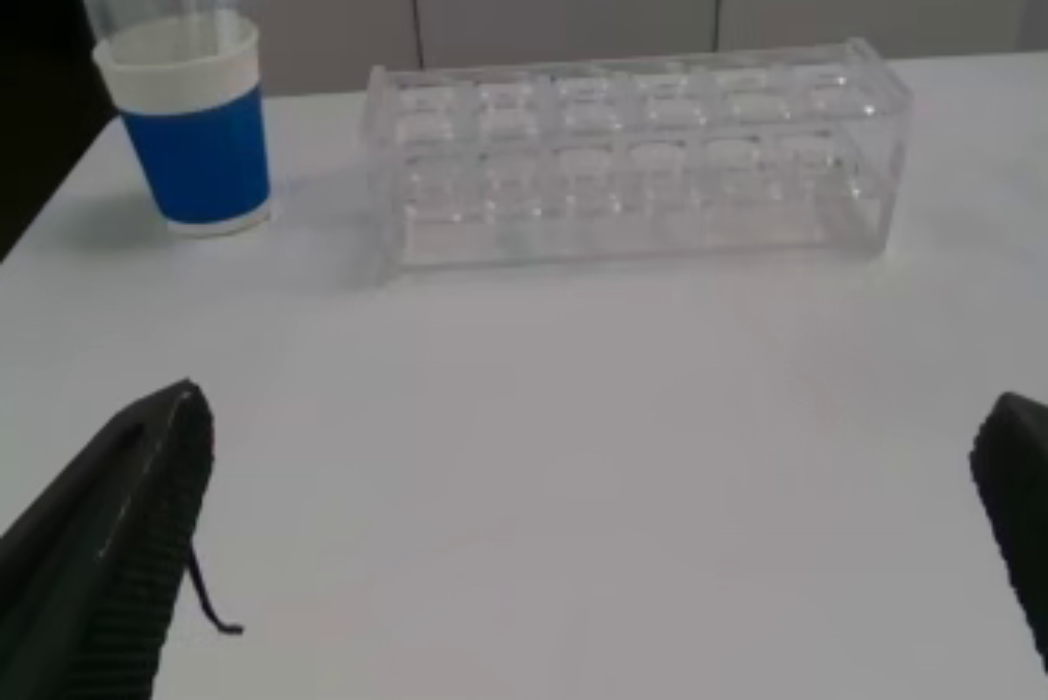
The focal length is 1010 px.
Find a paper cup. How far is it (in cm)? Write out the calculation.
Position in the image: (188, 98)
Opposite edges: (172, 17), (199, 236)
Apparent size = sqrt((199 - 172)^2 + (236 - 17)^2) = 221 px
True size: about 10.5 cm
Depth = focal length * true size / apparent size = 1010 * 10.5 / 221 = 48.0 cm
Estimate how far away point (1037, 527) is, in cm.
10.6
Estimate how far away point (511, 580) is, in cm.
32.9
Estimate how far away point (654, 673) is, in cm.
29.8
